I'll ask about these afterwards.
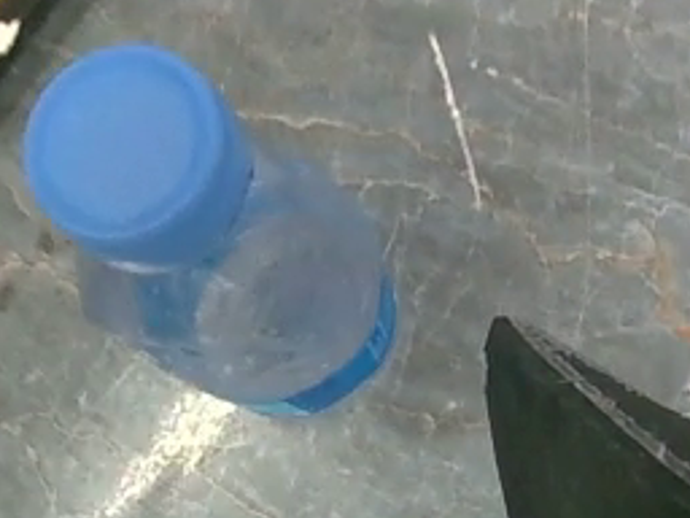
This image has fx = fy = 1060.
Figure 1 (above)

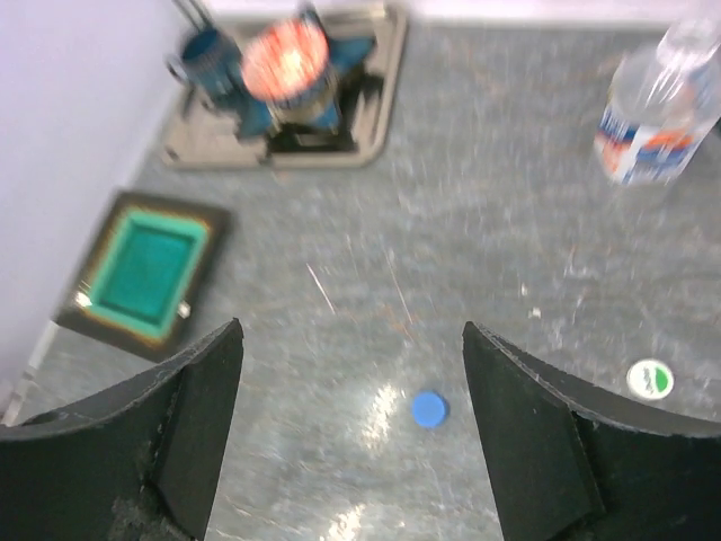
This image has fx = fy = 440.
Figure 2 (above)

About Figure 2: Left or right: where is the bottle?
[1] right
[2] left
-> 1
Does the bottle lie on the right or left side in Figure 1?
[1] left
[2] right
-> 1
